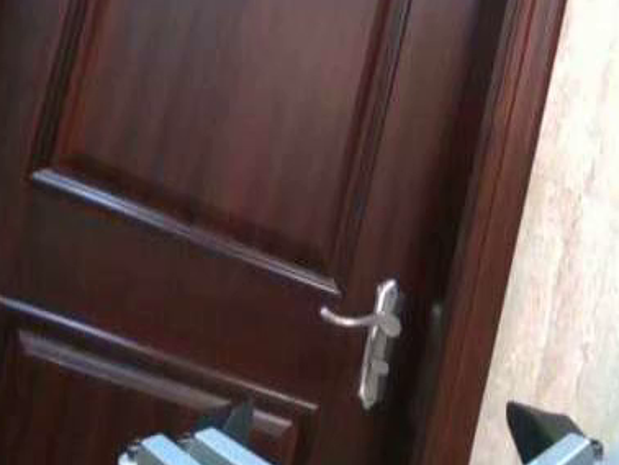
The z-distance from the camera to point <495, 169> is 71.0 centimetres.
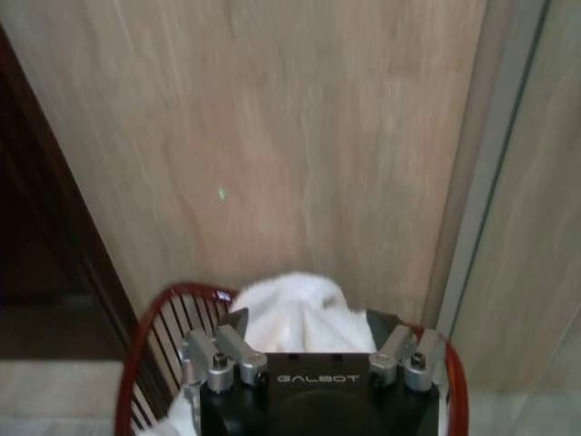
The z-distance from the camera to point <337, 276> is 43.8 centimetres.
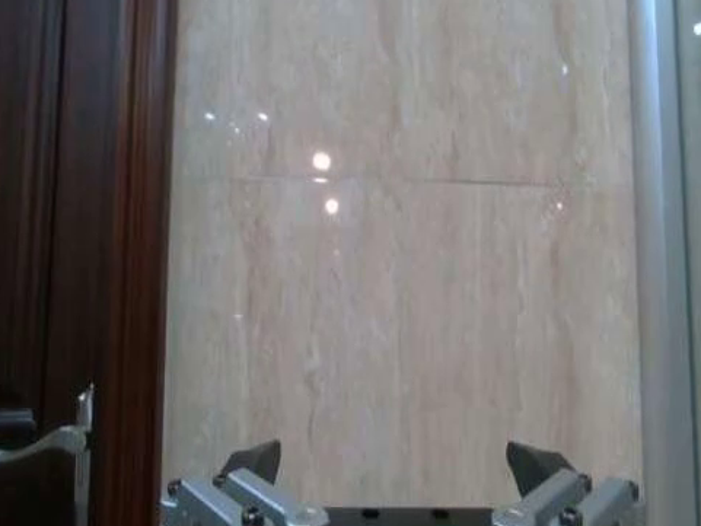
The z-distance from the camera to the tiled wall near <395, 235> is 51.0 centimetres.
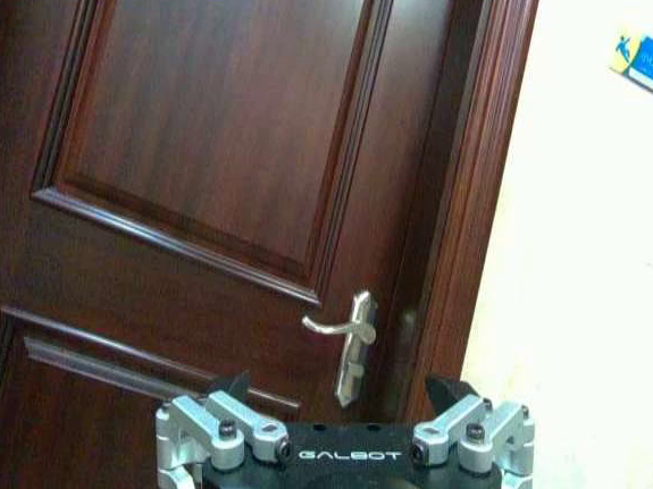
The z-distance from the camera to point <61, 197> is 53.2 centimetres.
